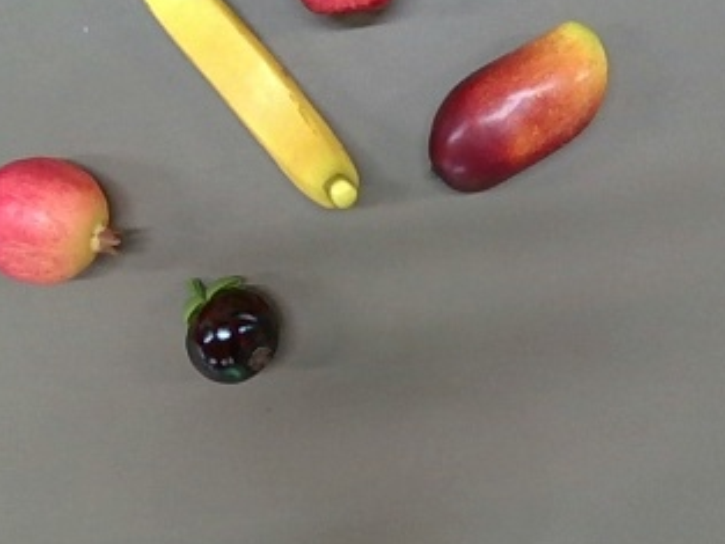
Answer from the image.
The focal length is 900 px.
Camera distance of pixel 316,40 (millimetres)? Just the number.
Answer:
553
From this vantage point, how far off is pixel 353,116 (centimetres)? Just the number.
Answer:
56.5
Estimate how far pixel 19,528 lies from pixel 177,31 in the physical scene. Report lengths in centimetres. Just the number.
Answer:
38.2
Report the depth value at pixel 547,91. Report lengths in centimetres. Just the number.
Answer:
50.0
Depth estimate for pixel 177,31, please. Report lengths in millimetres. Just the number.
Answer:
519
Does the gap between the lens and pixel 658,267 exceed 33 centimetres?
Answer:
yes
